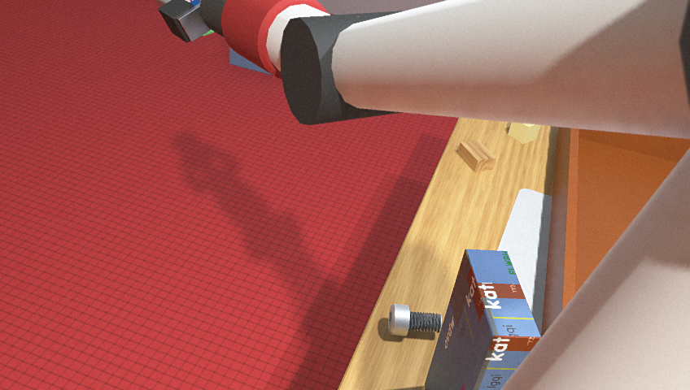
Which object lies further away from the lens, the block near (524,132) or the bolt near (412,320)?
Comparing how far the block near (524,132) and the bolt near (412,320) are from the camera, the farther is the block.
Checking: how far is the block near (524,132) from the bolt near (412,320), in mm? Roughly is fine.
The segment joining the block near (524,132) and the bolt near (412,320) has a length of 464 millimetres.
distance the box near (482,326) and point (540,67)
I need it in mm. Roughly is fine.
Between the box near (482,326) and point (540,67), the distance is 290 millimetres.
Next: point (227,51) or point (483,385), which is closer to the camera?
Checking point (227,51) against point (483,385), the one with less depth is point (483,385).
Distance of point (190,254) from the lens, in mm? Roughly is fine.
From the viewpoint of this photo, point (190,254) is 1670 millimetres away.
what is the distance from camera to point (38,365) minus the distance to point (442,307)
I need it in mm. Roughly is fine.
Along the optical axis, point (38,365) lies beyond point (442,307) by 657 millimetres.
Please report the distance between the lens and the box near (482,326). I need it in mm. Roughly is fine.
Relative to the camera, the box near (482,326) sits at a depth of 451 millimetres.
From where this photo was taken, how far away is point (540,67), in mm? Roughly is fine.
The camera is separated from point (540,67) by 195 millimetres.
